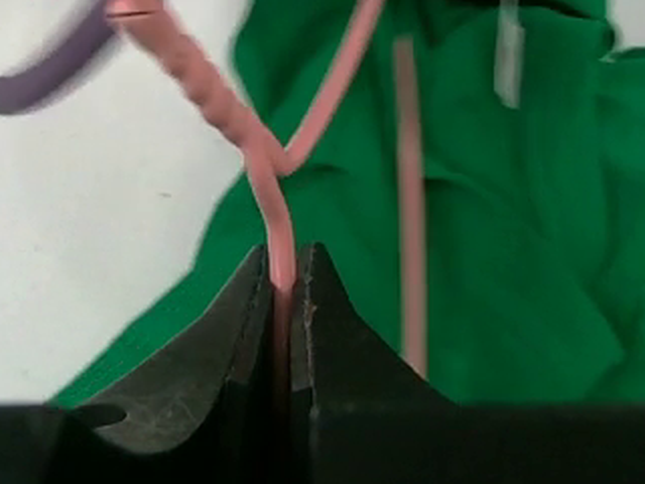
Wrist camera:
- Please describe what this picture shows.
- A dark gripper is positioned around a thin pink rod that joins a ridged pink section and another pink bar, above green fabric on a white surface, with a purple curved object at the upper left.
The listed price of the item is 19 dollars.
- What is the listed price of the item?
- The listed price of the item is 19 dollars.
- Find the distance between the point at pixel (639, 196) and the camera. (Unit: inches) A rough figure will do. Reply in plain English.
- That's 10 inches.
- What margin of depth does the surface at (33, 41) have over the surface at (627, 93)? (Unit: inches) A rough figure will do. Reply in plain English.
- About 4 inches further away.
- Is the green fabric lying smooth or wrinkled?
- The green fabric is wrinkled, with visible folds.
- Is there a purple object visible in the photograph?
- Yes, there is.
